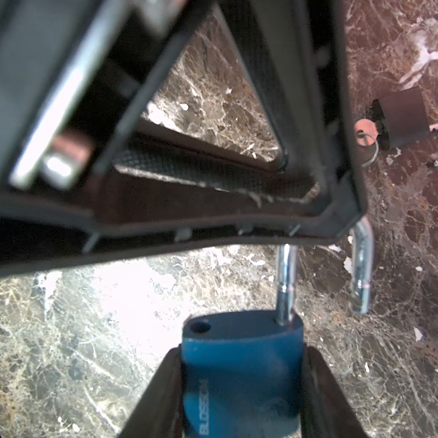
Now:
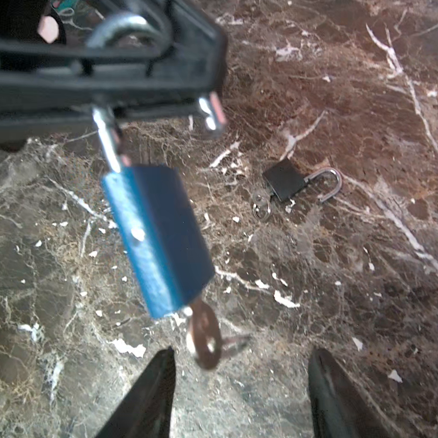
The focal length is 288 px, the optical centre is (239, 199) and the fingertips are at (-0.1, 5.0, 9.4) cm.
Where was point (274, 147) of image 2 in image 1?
[396, 58]
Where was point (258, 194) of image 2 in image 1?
[359, 126]
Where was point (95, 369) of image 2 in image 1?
[105, 288]
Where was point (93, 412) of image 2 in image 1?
[104, 334]
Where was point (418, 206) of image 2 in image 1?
out of view
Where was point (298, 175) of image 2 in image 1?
[424, 120]
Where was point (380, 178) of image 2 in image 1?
out of view
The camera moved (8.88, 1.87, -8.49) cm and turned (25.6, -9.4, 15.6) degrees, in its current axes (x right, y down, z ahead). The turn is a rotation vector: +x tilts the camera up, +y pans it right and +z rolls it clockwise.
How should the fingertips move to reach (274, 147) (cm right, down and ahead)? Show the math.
In image 1: (396, 58)
Lens distortion: small
Corrected for the turn = (396, 58) rotated by (-25.6, 9.4, -15.6) degrees = (409, 149)
Parallax in x = 409 - 274 = 135 px
Pixels from centre = 409 - 239 = 170 px
Depth = (focal length · move right - pixels from centre · move ahead) / parallax = (288 · 8.88 - 170 · (-8.49)) / 135 = (2557.44 - (-1443.3)) / 135 = 4000.74 / 135 = 29.6 cm
Right of the camera ≈ 3.6 cm
Down from the camera ≈ -5.0 cm
From the fingertips = (right, down, depth) - fingertips = (3.6, -5.0, 29.6) - (-0.1, 5.0, 9.4) = (3.7, -10.0, 20.2) cm
Would closing now pinch that exact spot? no
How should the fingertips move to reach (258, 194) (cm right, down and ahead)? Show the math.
In image 1: (359, 126)
Lens distortion: small
Corrected for the turn = (359, 126) rotated by (-25.6, 9.4, -15.6) degrees = (405, 217)
Parallax in x = 405 - 258 = 147 px
Pixels from centre = 405 - 239 = 166 px
Depth = (focal length · move right - pixels from centre · move ahead) / parallax = (288 · 8.88 - 166 · (-8.49)) / 147 = (2557.44 - (-1409.34)) / 147 = 3966.78 / 147 = 27.0 cm
Right of the camera = (x - centre x) · depth / focal length = (258 - 239) · 27.0 / 288 = 1.8 cm
Down from the camera = (y - centre y) · depth / focal length = (194 - 199) · 27.0 / 288 = -0.5 cm
From the fingertips = (right, down, depth) - fingertips = (1.8, -0.5, 27.0) - (-0.1, 5.0, 9.4) = (1.9, -5.5, 17.6) cm
Would closing now pinch that exact spot? no
